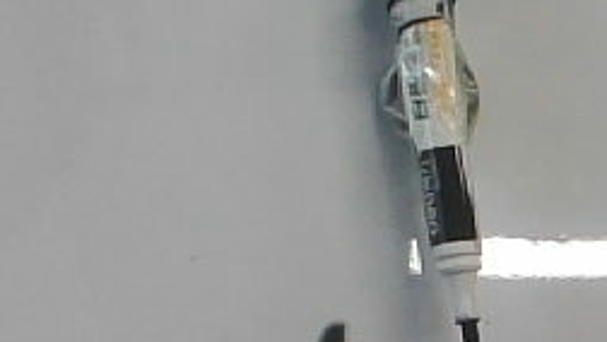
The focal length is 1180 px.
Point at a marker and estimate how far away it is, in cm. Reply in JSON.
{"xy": [427, 87], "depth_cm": 34.5}
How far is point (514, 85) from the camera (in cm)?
37.0
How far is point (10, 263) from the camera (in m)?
0.364
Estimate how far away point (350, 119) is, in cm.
37.0
